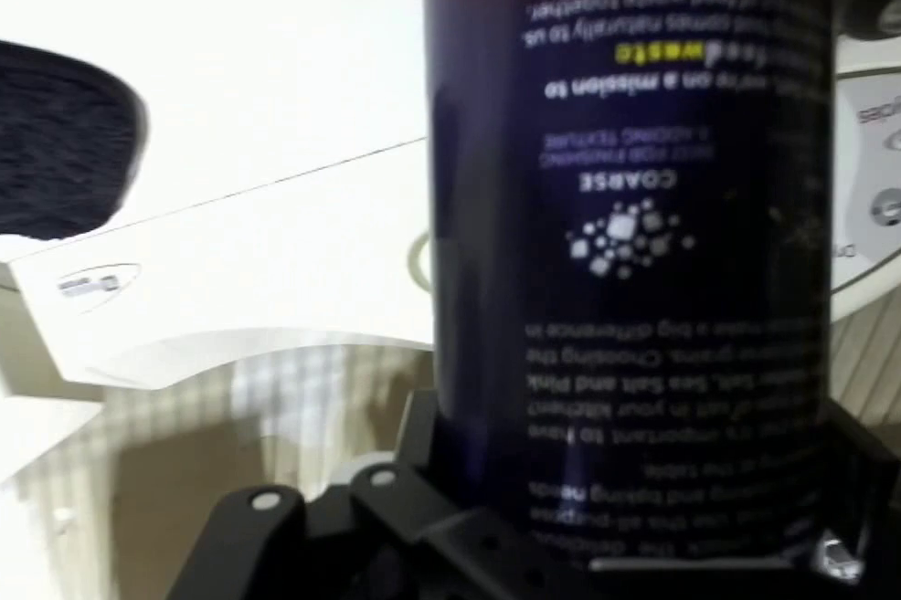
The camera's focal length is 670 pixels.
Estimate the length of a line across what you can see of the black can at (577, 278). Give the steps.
Physical span ≈ 7.0 cm
Edges: (435, 278), (829, 278)
Apparent span = 829 − 435 = 394 px
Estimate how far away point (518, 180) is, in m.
0.109
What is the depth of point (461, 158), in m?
0.118
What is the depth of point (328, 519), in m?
0.109
